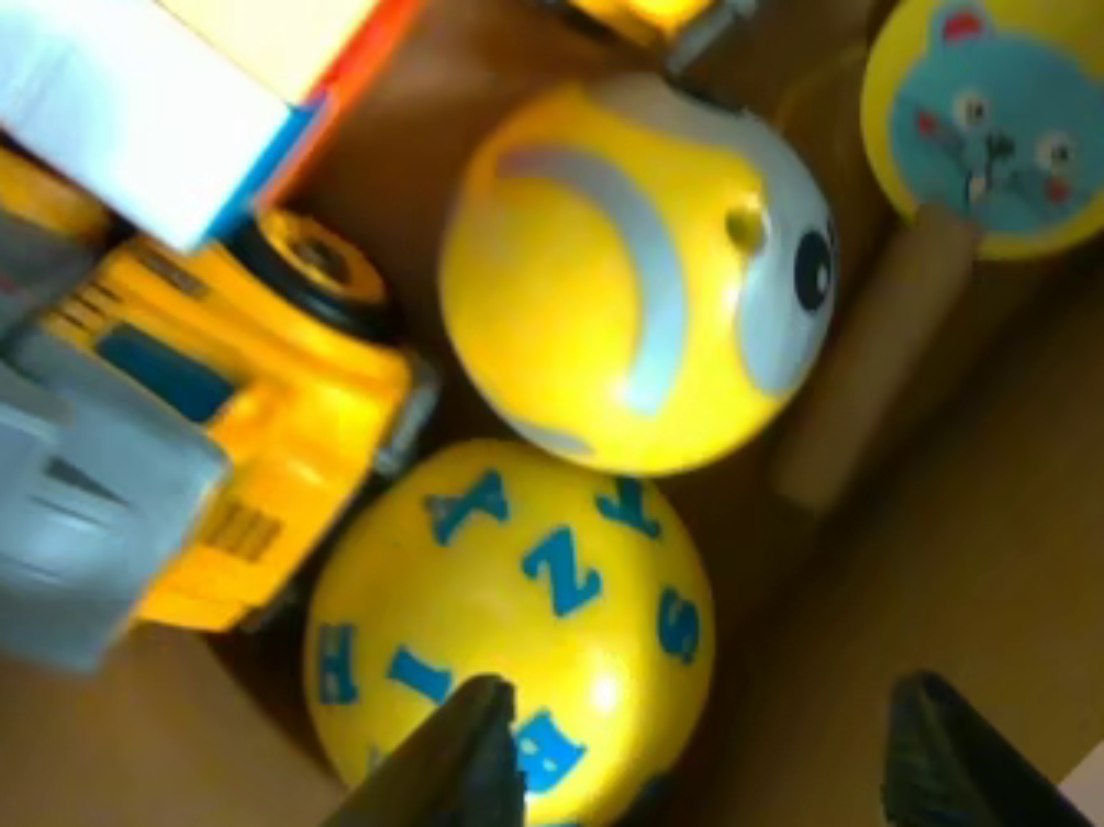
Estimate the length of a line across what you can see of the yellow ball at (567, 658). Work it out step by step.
Physical span: about 5.9 cm
Endpoints: (328, 570), (698, 707)
Span in the image = sqrt((698 - 328)^2 + (707 - 570)^2) = 395 px
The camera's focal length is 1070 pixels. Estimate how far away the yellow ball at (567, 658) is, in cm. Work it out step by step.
Depth = focal length * physical span / span in the image = 1070 * 5.9 / 395 = 16.0 cm
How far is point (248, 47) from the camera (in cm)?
12.7
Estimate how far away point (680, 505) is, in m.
0.20
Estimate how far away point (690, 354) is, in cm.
14.2
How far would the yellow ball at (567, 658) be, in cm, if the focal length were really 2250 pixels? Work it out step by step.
Depth = focal length * physical span / span in the image = 2250 * 5.9 / 395 = 33.6 cm
